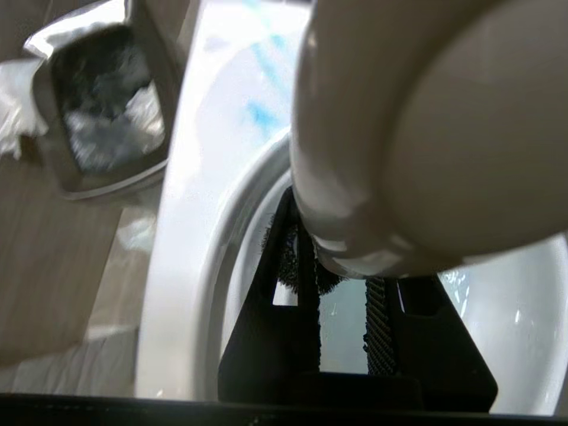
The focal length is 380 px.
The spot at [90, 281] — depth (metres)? 0.731 metres
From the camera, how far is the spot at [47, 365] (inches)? 20.5 inches
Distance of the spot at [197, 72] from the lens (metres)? 0.291 metres
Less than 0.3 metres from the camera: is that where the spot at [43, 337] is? no
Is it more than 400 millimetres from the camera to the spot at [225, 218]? no
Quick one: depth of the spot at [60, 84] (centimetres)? 47.5 centimetres
